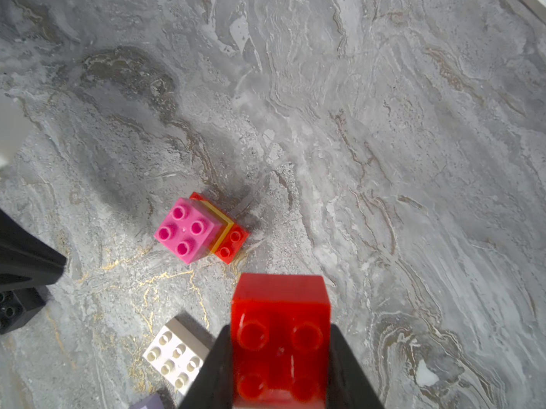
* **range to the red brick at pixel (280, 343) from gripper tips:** 0.6 inches
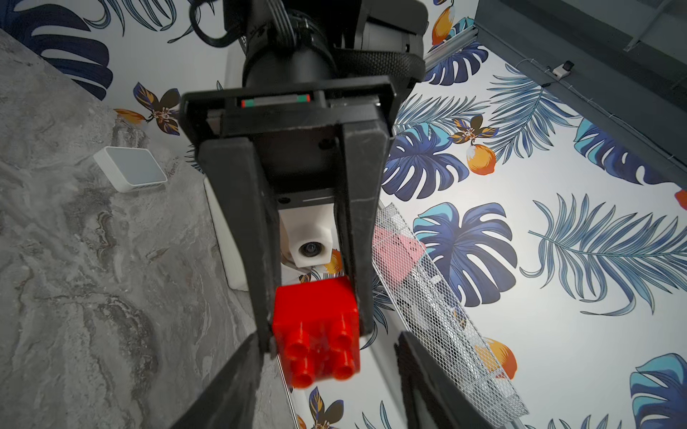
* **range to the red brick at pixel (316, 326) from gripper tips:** 0.4 inches
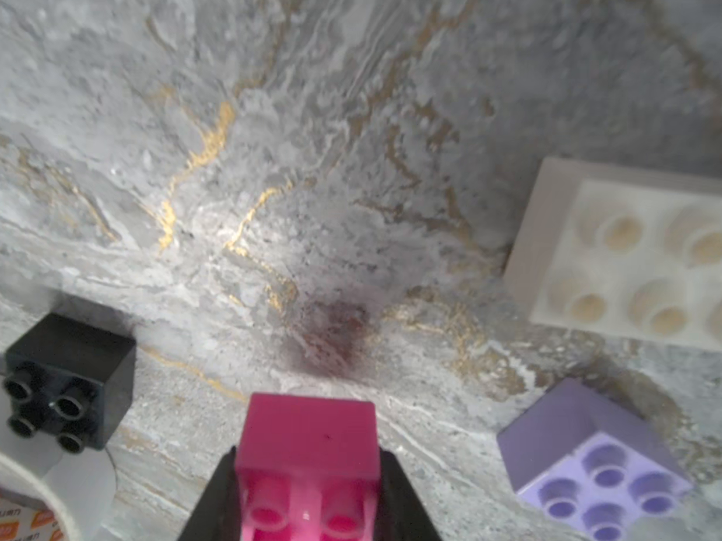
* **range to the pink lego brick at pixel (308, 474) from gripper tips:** 0.5 inches
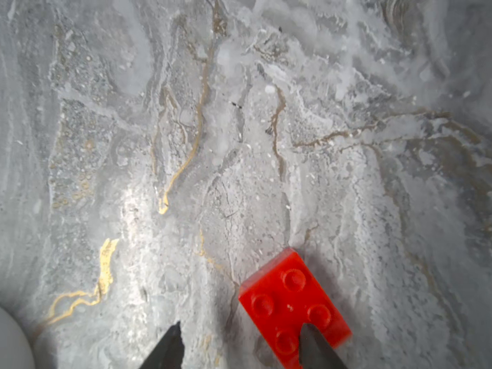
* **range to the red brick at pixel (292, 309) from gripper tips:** 0.9 inches
